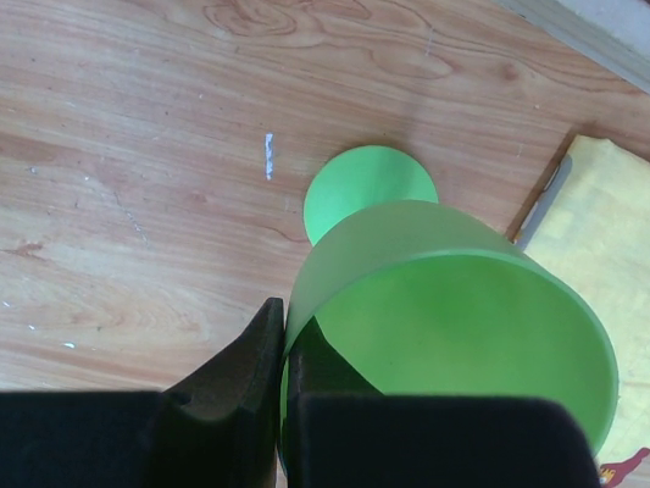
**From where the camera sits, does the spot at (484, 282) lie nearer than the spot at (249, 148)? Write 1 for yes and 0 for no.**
1

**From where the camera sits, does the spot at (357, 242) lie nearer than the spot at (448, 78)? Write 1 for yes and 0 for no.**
1

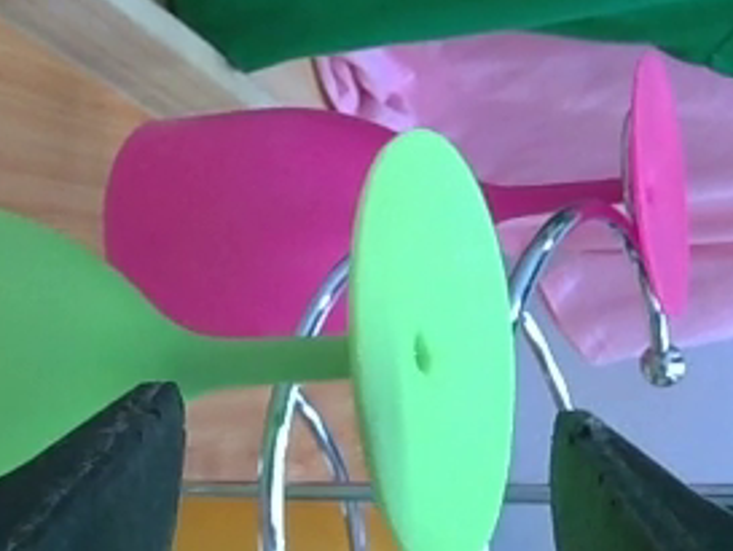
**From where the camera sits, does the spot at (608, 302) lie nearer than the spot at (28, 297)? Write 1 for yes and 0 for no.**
0

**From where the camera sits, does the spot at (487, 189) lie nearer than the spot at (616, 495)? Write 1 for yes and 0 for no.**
0

